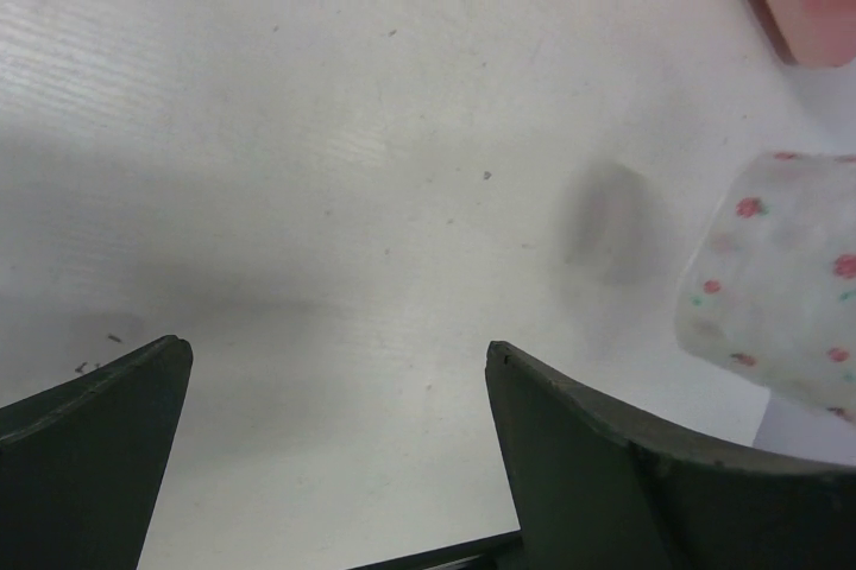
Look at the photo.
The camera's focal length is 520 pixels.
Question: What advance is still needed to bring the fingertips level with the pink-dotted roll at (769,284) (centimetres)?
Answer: 5.4

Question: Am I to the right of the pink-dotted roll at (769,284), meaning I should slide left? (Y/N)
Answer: N

